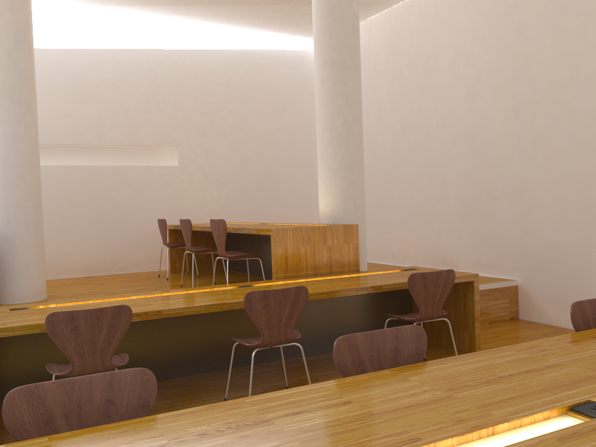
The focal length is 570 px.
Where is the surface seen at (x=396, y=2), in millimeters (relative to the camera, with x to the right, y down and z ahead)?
(1174, -2633, 6813)

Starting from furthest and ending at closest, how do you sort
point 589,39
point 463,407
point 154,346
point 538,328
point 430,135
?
point 430,135
point 538,328
point 589,39
point 154,346
point 463,407

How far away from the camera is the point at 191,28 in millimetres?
7729

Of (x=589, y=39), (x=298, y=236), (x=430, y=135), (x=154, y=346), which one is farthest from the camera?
(x=430, y=135)

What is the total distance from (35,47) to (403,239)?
199 inches

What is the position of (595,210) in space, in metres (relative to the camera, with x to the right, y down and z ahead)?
(2.44, -0.11, 4.68)

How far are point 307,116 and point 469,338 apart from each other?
509cm

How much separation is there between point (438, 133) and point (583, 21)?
76.2 inches

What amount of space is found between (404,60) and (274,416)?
605 centimetres

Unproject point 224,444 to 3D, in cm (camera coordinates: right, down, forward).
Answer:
(-17, 50, 128)

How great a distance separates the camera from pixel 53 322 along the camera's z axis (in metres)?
2.62

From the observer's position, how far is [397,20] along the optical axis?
6900 mm

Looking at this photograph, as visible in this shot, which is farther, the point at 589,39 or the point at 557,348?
the point at 589,39

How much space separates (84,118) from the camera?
712 centimetres

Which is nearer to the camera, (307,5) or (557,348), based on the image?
(557,348)

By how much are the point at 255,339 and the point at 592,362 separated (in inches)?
77.1

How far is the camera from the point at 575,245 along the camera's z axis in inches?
191

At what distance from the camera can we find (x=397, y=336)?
6.61 ft

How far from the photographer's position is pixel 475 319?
4163 millimetres

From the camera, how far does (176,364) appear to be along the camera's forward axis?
3899 mm

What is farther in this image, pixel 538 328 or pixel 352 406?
pixel 538 328

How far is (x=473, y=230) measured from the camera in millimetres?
5925

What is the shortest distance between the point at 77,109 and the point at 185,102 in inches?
53.8
